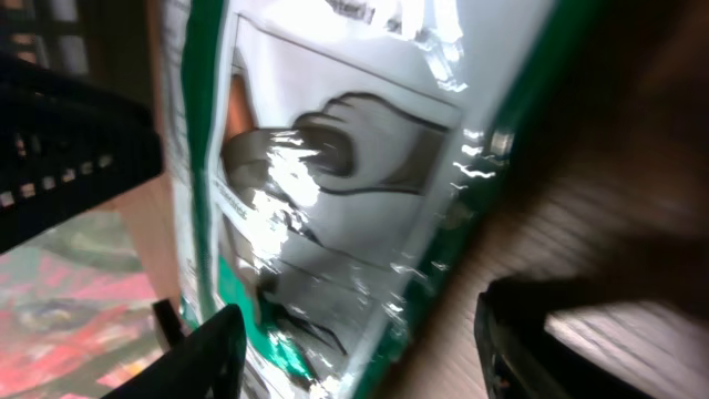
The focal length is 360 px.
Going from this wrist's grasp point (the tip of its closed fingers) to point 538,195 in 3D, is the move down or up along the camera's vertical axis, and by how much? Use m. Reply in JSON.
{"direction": "up", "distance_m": 0.035}

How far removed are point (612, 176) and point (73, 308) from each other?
40.23 inches

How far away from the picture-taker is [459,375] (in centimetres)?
10.7

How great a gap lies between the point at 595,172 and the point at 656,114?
0.53 inches

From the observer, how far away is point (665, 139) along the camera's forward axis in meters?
0.061

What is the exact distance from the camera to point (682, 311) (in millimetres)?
64

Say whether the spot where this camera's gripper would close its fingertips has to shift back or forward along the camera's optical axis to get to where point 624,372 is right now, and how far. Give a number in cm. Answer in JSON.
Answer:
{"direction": "back", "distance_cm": 2.2}

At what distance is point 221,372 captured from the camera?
0.265ft

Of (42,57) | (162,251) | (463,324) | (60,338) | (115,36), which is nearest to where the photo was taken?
(463,324)

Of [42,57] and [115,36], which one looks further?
[115,36]

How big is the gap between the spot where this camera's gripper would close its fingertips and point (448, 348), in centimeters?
3.5

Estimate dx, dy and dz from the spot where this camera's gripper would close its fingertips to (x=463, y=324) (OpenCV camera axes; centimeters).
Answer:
(3.2, 0.1, 0.8)

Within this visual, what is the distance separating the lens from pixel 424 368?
0.119 metres

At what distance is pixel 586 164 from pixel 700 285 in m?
0.027

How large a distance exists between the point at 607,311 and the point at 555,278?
0.036 feet

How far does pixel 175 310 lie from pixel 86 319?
1.855ft

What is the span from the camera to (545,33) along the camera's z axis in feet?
0.223

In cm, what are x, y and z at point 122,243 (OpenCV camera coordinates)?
(-50.3, 10.0, 78.5)

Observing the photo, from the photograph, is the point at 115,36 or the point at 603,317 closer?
the point at 603,317

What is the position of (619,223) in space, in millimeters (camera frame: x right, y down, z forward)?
(51, 5, 68)

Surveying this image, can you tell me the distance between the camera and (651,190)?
6.3 centimetres

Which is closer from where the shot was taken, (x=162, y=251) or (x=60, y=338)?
(x=162, y=251)

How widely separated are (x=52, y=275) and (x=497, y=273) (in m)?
0.928

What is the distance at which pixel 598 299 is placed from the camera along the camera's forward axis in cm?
7.4

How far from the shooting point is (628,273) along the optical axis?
2.71 inches

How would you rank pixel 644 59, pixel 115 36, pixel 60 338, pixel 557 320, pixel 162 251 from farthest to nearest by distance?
pixel 60 338
pixel 162 251
pixel 115 36
pixel 557 320
pixel 644 59

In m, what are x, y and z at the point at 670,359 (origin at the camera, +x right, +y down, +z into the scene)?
(0.060, 0.030, 0.066)
